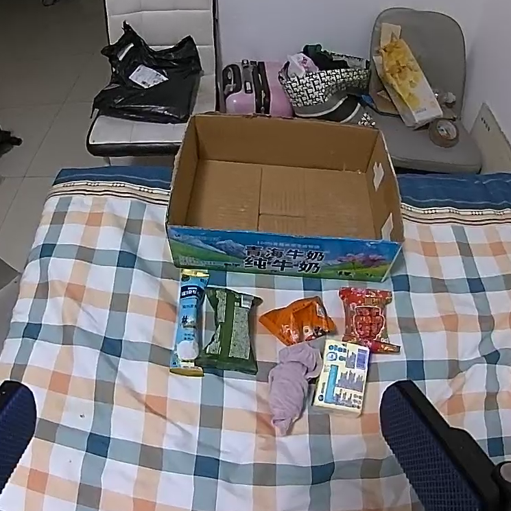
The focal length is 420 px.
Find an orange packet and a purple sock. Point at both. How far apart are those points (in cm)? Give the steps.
Orange packet: pixel (298, 321), depth ≈ 56.3 cm
Purple sock: pixel (293, 388), depth ≈ 50.2 cm
Gap in the image plane ≈ 7.9 cm
Depth gap = 56.3 - 50.2 = 6.1 cm
Straight-line distance = √(gap in the image plane² + depth gap²) = √(7.9² + 6.1²) = 10.0 cm
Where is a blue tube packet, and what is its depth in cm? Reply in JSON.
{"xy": [190, 330], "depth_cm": 56.7}
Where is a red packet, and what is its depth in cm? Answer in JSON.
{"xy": [368, 319], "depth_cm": 56.0}
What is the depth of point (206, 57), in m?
1.41
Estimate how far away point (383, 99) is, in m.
1.33
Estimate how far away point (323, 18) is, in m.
1.27
